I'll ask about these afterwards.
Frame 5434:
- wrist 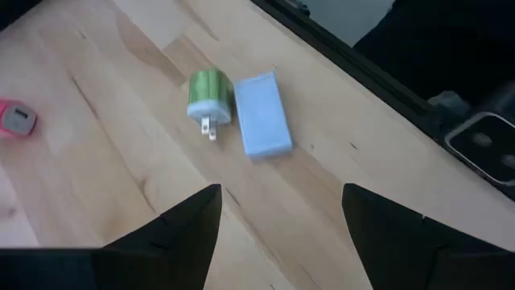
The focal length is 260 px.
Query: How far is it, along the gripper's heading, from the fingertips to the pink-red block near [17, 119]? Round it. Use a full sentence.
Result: The approach depth from the fingertips to the pink-red block near [17, 119] is about 12 centimetres.
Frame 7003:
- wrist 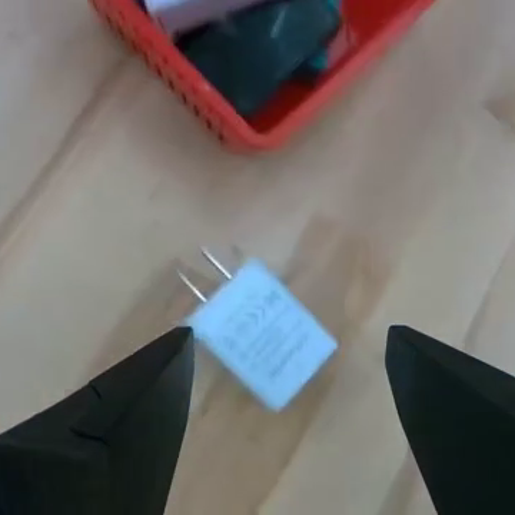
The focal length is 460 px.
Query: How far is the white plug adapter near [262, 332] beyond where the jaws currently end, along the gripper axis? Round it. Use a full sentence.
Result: Measured along the approach axis, the fingertips are short of the white plug adapter near [262, 332] by 6 centimetres.
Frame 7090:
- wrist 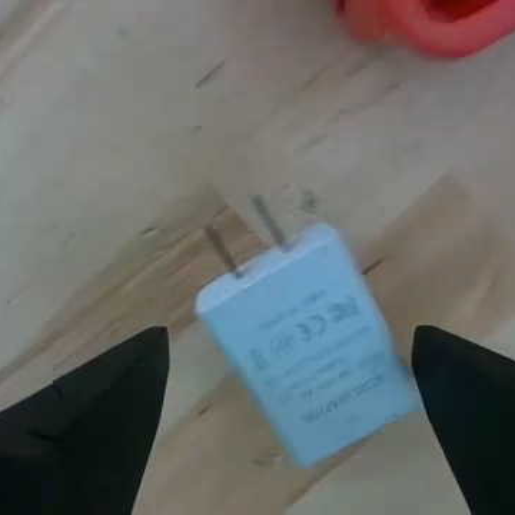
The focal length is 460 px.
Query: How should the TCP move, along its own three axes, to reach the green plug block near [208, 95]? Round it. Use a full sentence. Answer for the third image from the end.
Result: For the tool tip to get to the green plug block near [208, 95], move it 5 centimetres left, 3 centimetres up and 8 centimetres forward.
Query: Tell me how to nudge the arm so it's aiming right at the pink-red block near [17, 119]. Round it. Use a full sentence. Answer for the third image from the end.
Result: The horizontal and vertical correction to target the pink-red block near [17, 119] is 22 centimetres left and 0 centimetres up.
